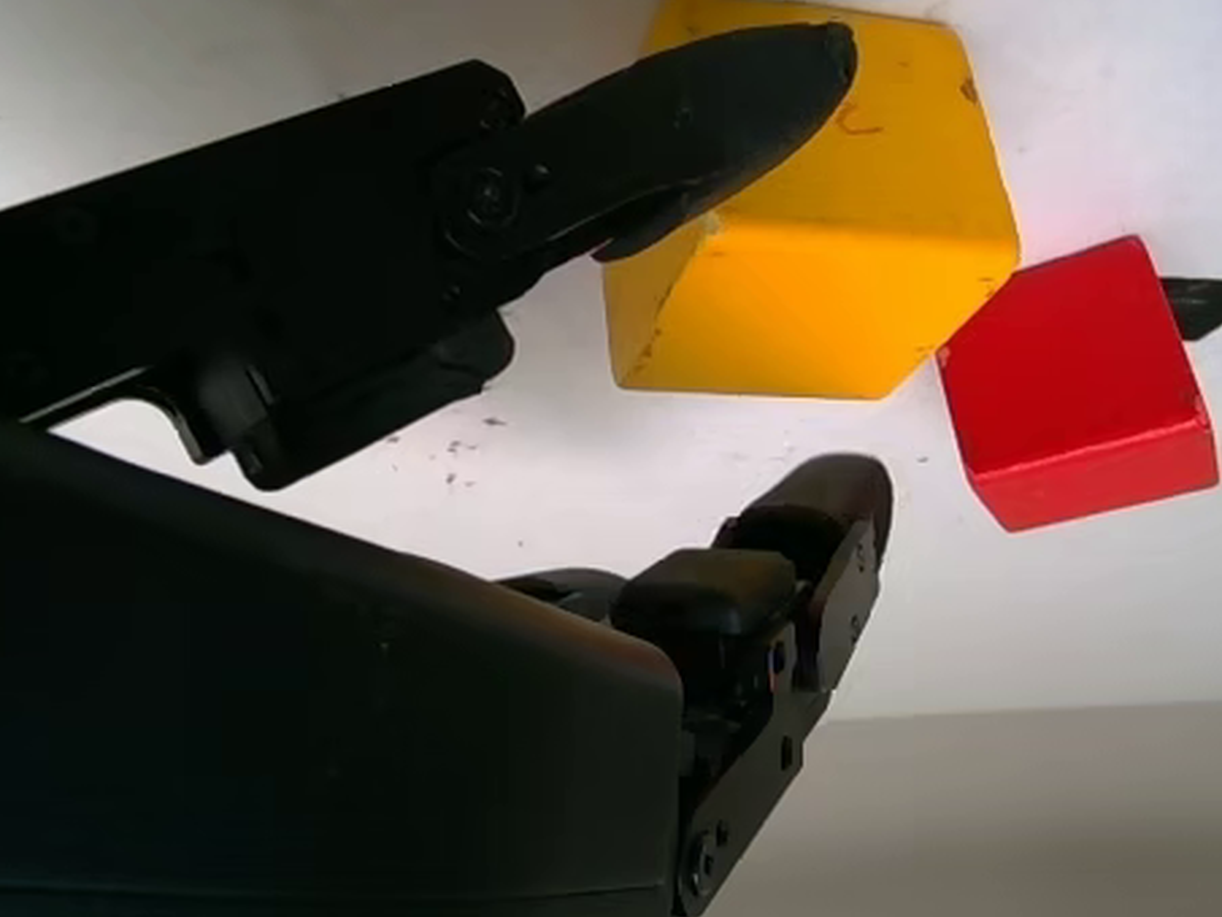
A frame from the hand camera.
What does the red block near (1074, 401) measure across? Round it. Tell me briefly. 2 inches or so.
